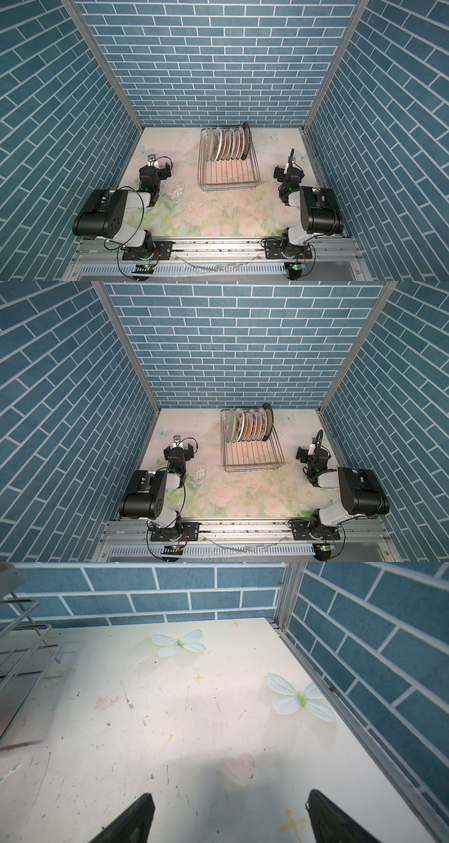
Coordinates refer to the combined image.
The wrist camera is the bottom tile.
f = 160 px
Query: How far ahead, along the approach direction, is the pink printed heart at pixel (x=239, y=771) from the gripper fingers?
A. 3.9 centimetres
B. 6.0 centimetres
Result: B
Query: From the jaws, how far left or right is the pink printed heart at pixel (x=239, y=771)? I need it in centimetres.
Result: 1.3 centimetres right.
